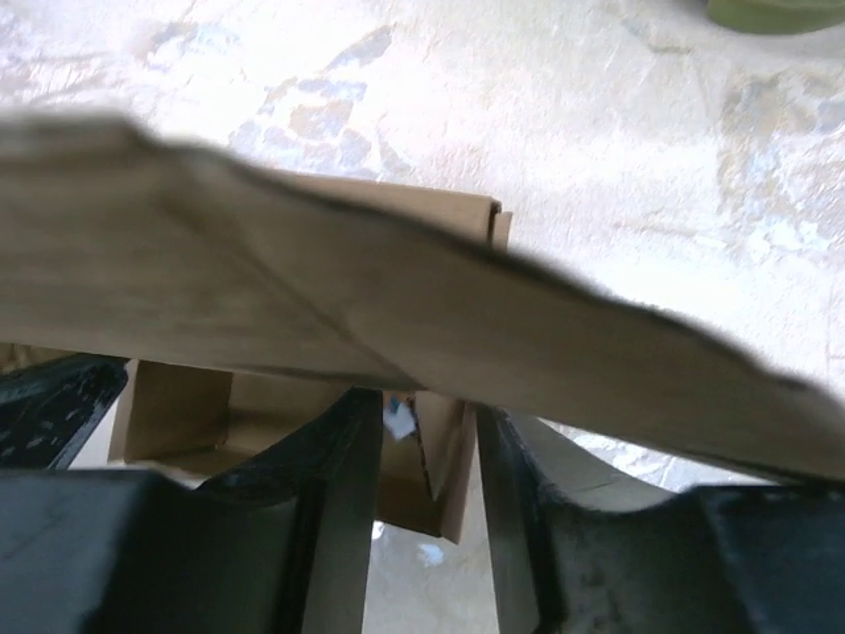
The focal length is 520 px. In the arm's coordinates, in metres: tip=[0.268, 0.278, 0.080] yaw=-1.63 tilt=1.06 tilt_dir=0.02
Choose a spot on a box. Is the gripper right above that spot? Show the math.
Box: at (189, 423)
Where the gripper would land: (453, 396)
Gap right in the image ≈ -0.096 m
Gap up in the image ≈ -0.011 m
Image right, in the arm's axes = (cos(yaw), sin(yaw)) = (cos(-1.63), sin(-1.63)) = (-0.059, -0.998)
Image up, in the arm's axes = (-sin(yaw), cos(yaw)) = (0.998, -0.059)
Move = gap right × image right + gap up × image up = -0.096 × (-0.059, -0.998) + (-0.011) × (0.998, -0.059) = (-0.005, 0.096) m
New position = tip + move = (0.268, 0.278) + (-0.005, 0.096) = (0.263, 0.374) m
Length of the move = √((-0.005)² + 0.096²) = 0.096 m
Lined up (within 0.02 m)? 0.096 ≥ 0.02, so no
